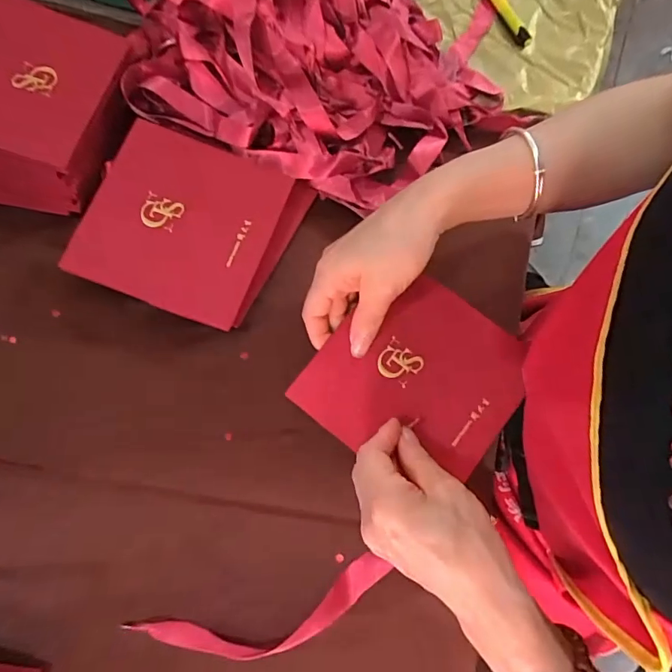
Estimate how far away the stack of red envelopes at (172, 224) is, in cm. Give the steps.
Edge pixels: (96, 191), (278, 262)
Real size ≈ 15.8 cm
Size in the image = √((278 - 96)² + (262 - 191)²) = 195 px
Focal length ≈ 460 px
Distance = focal length × real size / size in the image = 460 × 15.8 / 195 = 37.3 cm
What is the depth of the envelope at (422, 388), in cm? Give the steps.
Edge pixels: (336, 329), (494, 440)
Real size ≈ 14.0 cm
Size in the image = √((494 - 336)² + (440 - 329)²) = 193 px
Distance = focal length × real size / size in the image = 460 × 14.0 / 193 = 33.4 cm
